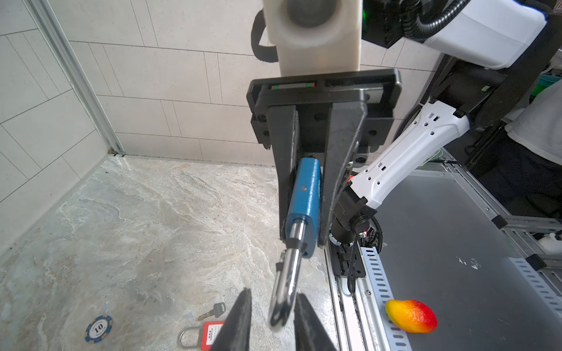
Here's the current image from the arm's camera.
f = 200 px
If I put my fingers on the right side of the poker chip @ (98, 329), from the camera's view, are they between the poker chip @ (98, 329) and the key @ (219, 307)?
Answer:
Yes.
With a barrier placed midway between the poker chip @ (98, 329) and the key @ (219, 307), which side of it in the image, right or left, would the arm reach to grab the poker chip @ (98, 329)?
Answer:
Left.
